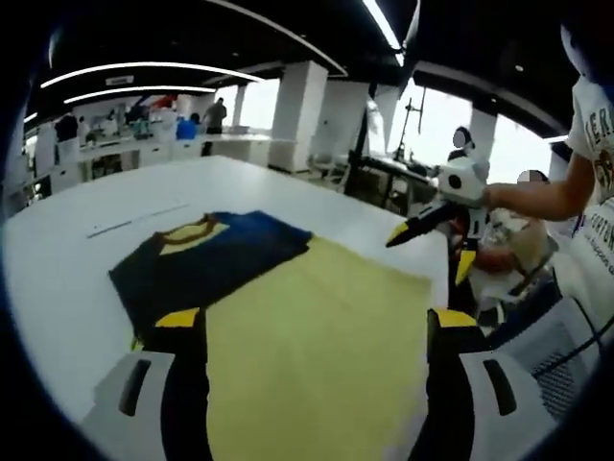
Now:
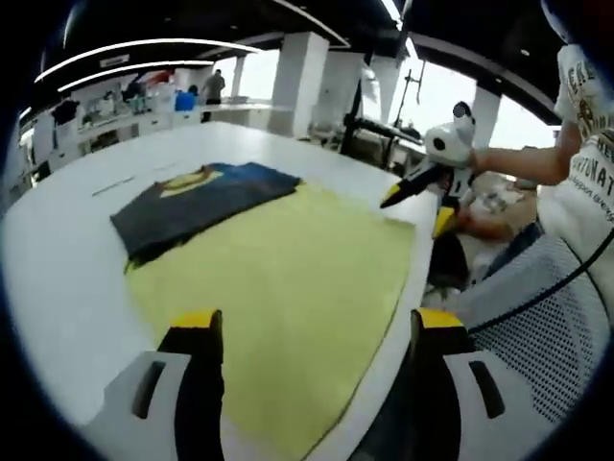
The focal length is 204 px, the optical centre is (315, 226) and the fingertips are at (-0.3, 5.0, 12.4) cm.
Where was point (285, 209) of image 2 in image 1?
[299, 274]
